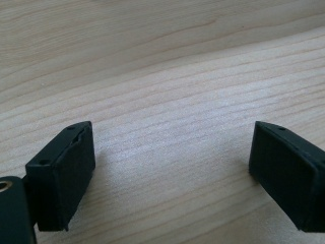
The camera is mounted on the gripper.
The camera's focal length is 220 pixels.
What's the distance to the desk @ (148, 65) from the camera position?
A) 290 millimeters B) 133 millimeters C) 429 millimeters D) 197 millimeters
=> B) 133 millimeters
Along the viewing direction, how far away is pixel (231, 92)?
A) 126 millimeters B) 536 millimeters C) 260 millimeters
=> A) 126 millimeters
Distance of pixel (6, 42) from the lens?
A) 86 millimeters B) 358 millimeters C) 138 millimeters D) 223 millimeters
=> C) 138 millimeters
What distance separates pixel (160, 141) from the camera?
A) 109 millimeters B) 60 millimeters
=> A) 109 millimeters
